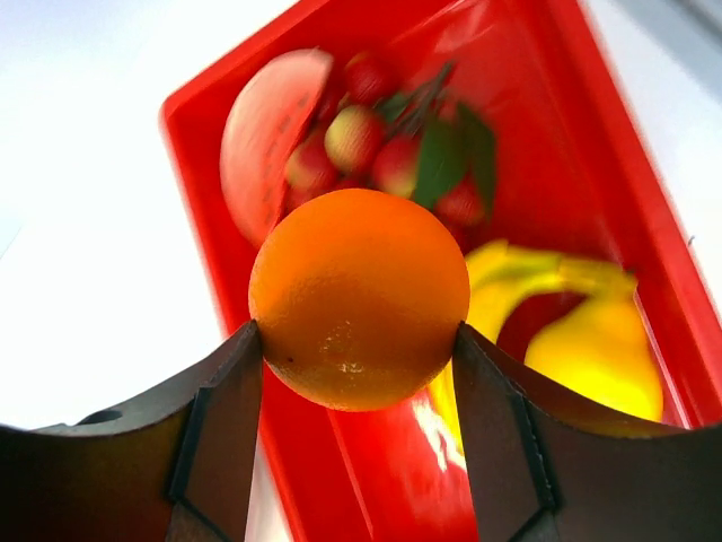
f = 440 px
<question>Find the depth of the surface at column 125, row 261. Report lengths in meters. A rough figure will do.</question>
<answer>about 0.47 m</answer>
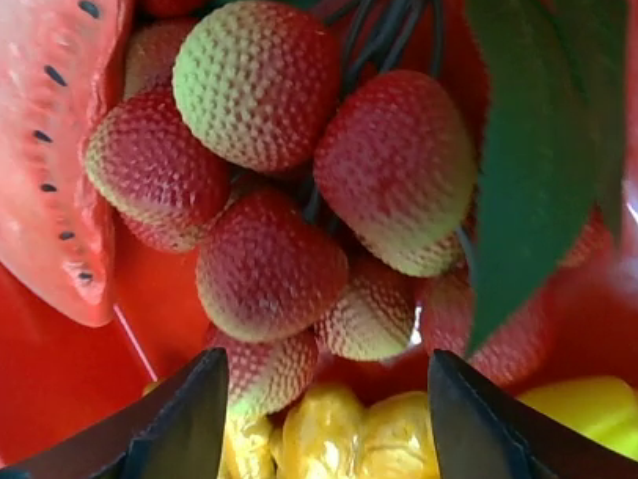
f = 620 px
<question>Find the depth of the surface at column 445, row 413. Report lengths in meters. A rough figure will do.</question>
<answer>about 0.13 m</answer>
